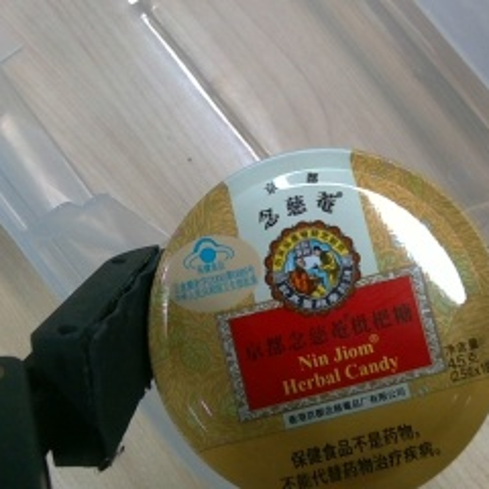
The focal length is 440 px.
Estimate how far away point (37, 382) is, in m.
0.066
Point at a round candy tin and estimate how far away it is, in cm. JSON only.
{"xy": [329, 300], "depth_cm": 8.0}
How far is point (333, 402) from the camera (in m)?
0.080
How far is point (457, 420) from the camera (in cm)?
8.1
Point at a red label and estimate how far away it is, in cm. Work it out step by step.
Pixel: (308, 355)
Edges: (239, 365), (421, 320)
Apparent size = sqrt((421 - 239)^2 + (365 - 320)^2) = 187 px
Actual size ≈ 3.4 cm
Distance from the camera = focal length * actual size / apparent size = 440 * 3.4 / 187 = 8.0 cm
